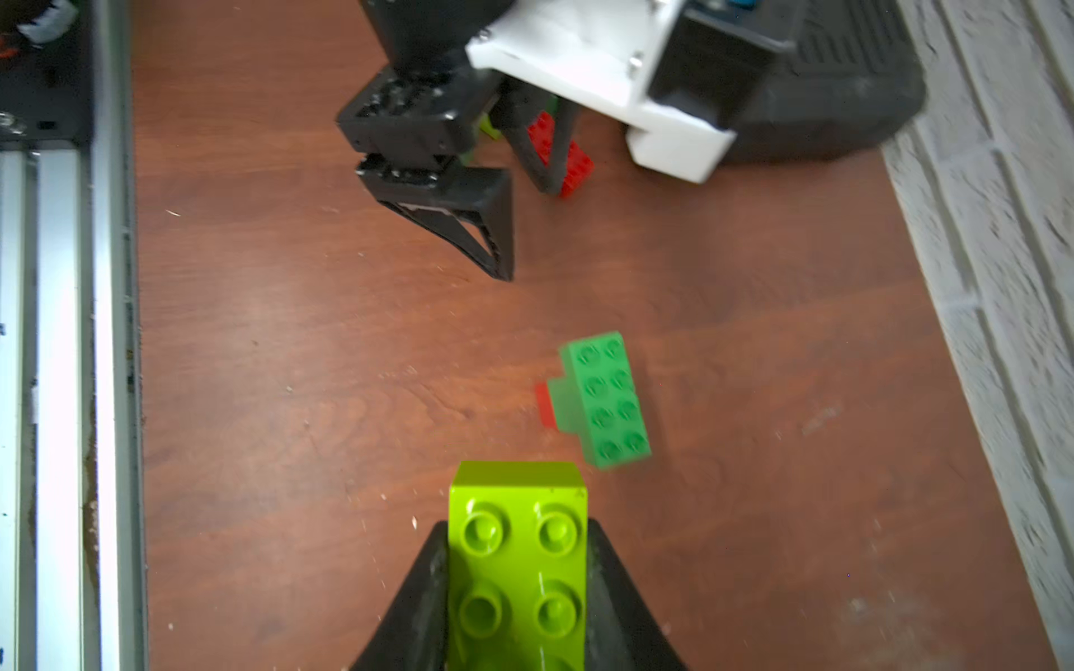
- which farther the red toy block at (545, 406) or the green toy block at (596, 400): the red toy block
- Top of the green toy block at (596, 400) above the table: 10cm
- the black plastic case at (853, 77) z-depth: 32cm
